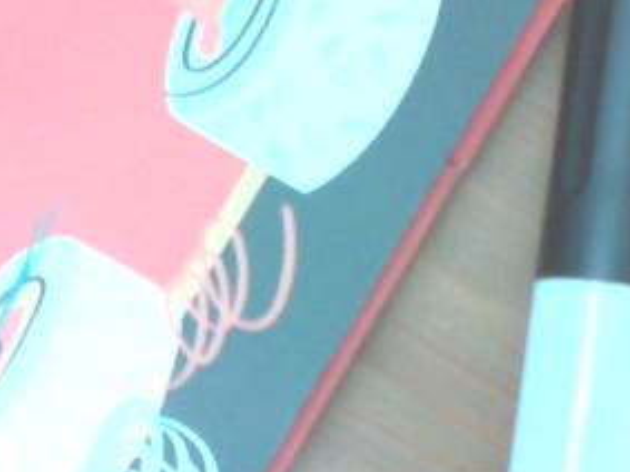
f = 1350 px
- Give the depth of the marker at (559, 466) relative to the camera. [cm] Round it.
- About 14 centimetres from the camera.
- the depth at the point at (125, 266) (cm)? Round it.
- Depth: 14 centimetres.
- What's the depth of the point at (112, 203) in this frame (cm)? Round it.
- That's 14 centimetres.
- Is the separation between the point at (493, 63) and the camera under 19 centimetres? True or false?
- True.
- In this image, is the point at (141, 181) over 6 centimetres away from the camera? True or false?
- True.
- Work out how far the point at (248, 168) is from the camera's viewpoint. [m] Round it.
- Its depth is about 0.14 metres.
